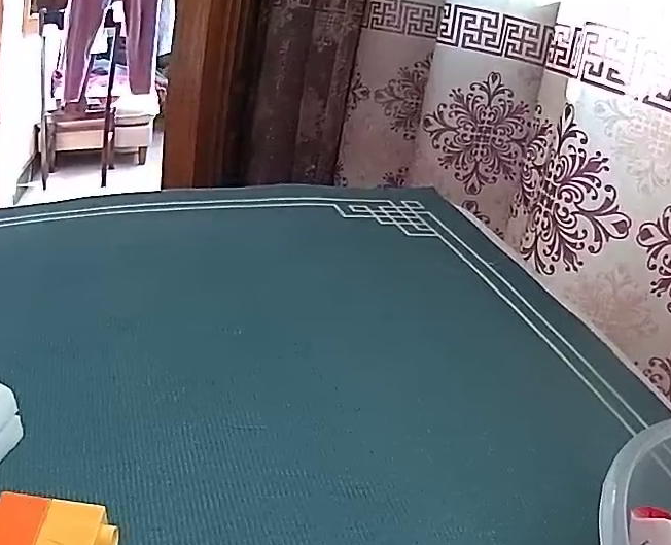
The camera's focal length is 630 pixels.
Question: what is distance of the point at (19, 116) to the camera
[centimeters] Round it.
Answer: 274

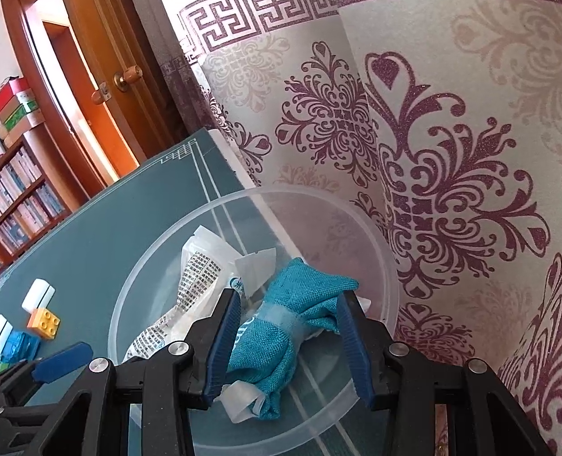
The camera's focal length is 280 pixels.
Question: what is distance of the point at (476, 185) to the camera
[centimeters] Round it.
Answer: 9

